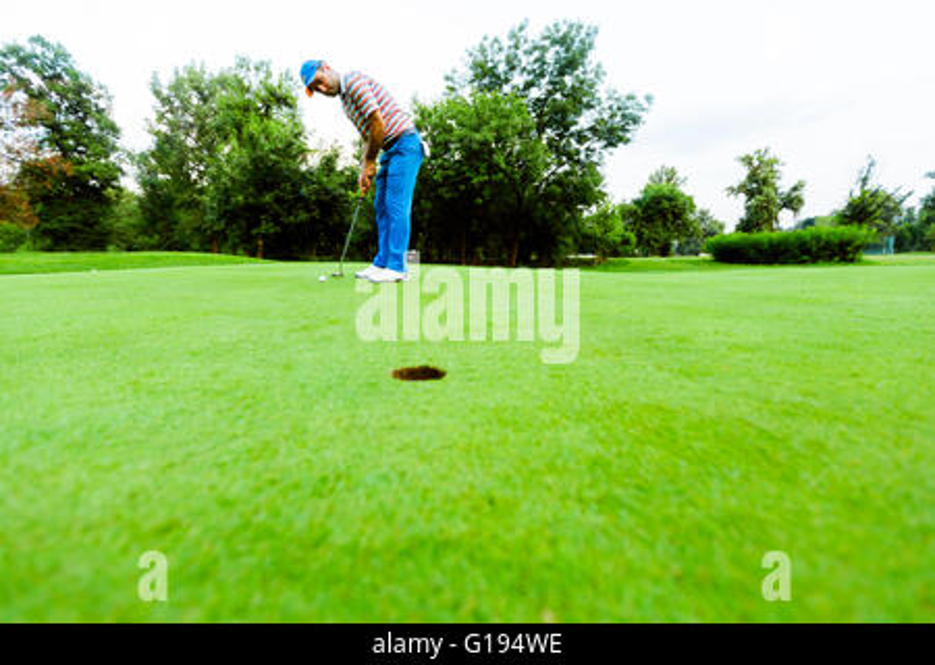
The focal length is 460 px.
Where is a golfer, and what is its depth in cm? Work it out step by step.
Pixel: (393, 158)
Endpoints: (354, 71), (408, 279)
Size in the image = √((408 − 354)² + (279 − 71)²) = 215 px
Actual size ≈ 158.6 cm
Distance from the camera = focal length × actual size / size in the image = 460 × 158.6 / 215 = 339.3 cm
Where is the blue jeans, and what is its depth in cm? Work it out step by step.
Pixel: (395, 200)
Endpoints: (389, 269), (406, 134)
Size in the image = √((406 − 389)² + (269 − 134)²) = 136 px
Actual size ≈ 101.8 cm
Distance from the camera = focal length × actual size / size in the image = 460 × 101.8 / 136 = 344.3 cm
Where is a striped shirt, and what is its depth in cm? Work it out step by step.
Pixel: (368, 102)
Endpoints: (341, 80), (404, 131)
Size in the image = √((404 − 341)² + (131 − 80)²) = 81 px
Actual size ≈ 56.5 cm
Distance from the camera = focal length × actual size / size in the image = 460 × 56.5 / 81 = 320.9 cm
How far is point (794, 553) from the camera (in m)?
0.980
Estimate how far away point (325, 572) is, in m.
0.963
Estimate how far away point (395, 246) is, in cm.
352.7
